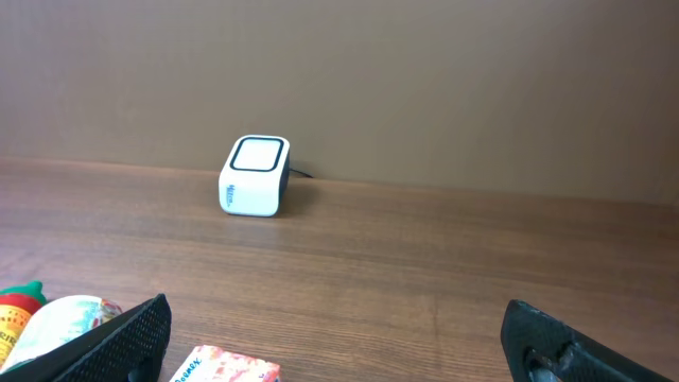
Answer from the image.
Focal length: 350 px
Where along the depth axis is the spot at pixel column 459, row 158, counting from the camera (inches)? The estimated depth of the spot at pixel column 459, row 158 from the camera is 23.4 inches.
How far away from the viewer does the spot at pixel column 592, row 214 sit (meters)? From the lens, the spot at pixel column 592, row 214 is about 0.552 meters away.
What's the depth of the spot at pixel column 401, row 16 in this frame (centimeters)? The camera is separated from the spot at pixel column 401, row 16 by 50.9 centimeters.
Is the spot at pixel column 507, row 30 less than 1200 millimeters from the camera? yes
